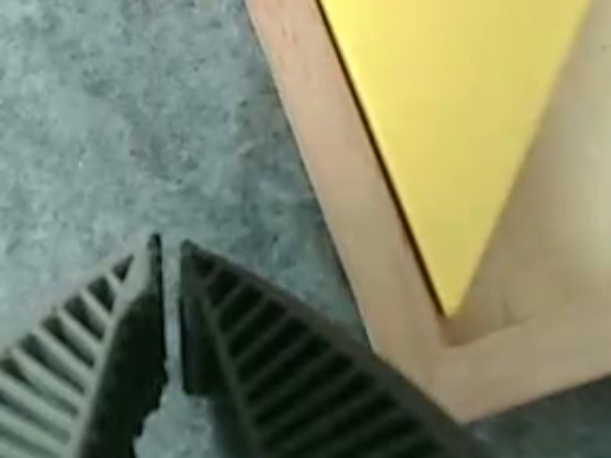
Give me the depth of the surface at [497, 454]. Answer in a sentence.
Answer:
The camera sees the surface at [497, 454] at a depth of 0.135 m.
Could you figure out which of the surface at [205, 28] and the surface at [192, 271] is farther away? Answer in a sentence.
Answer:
Between the surface at [205, 28] and the surface at [192, 271], the more distant from the lens is the surface at [205, 28].
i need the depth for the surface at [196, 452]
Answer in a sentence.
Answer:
From where the picture was taken, the surface at [196, 452] is about 0.136 m away.
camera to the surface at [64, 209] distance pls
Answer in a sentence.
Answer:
The depth at the surface at [64, 209] is 0.142 m.
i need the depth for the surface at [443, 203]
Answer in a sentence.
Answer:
Along the camera's viewing axis, the surface at [443, 203] is 0.132 m out.
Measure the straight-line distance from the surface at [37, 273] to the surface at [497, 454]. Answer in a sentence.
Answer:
Between the surface at [37, 273] and the surface at [497, 454], the distance is 0.069 m.
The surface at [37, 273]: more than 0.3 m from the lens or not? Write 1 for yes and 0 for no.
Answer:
0
